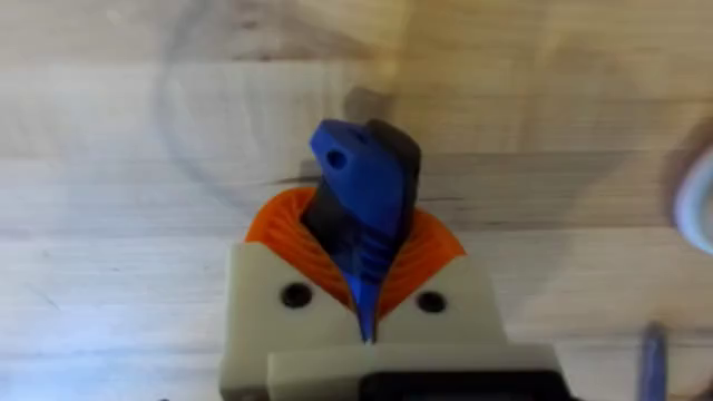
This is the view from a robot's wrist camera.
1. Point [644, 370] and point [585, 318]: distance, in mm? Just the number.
70
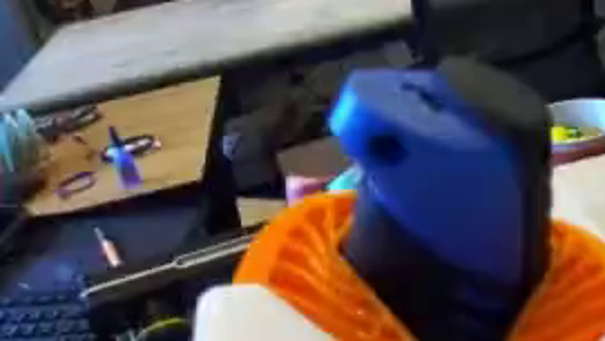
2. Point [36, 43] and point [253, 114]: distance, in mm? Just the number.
1020
